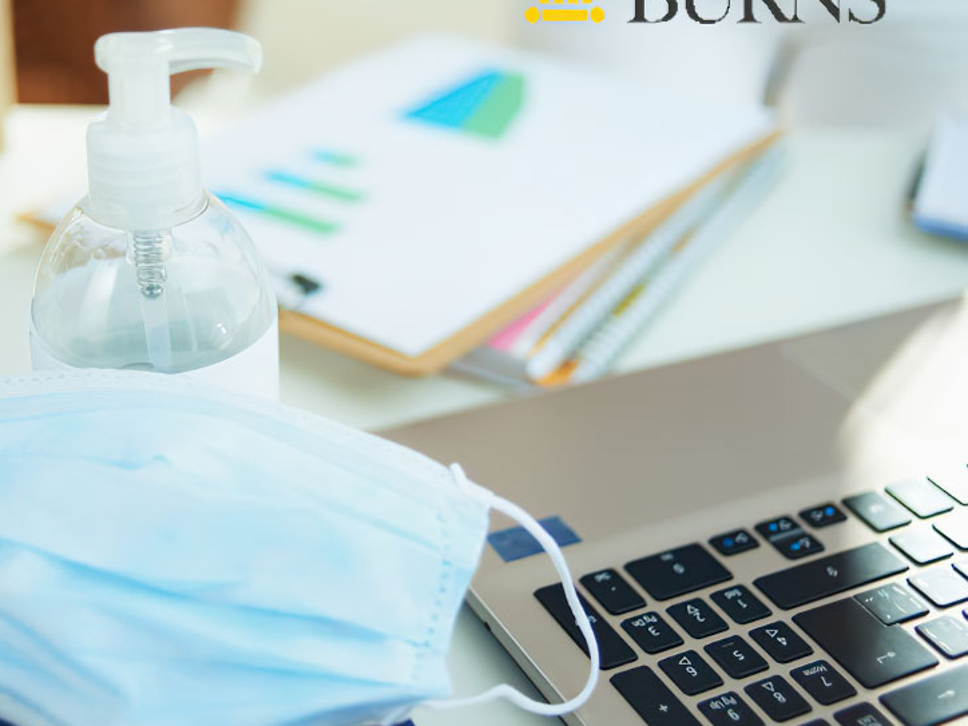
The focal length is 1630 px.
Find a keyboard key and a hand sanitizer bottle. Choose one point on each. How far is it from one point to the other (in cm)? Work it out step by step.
Keyboard key: pixel (830, 575), depth: about 45.9 cm
Hand sanitizer bottle: pixel (157, 237), depth: about 44.9 cm
Difference in the image plane: about 21.1 cm
Depth difference = 45.9 - 44.9 = 1.0 cm
Distance = sqrt(difference in the image plane^2 + depth difference^2) = sqrt(21.1^2 + 1.0^2) = 21.1 cm
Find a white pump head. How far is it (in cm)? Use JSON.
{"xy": [153, 125], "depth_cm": 42.3}
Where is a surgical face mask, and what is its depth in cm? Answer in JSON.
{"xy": [154, 572], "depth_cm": 39.4}
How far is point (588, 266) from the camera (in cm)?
61.9
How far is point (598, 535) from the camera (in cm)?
48.1
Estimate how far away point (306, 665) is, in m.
0.396
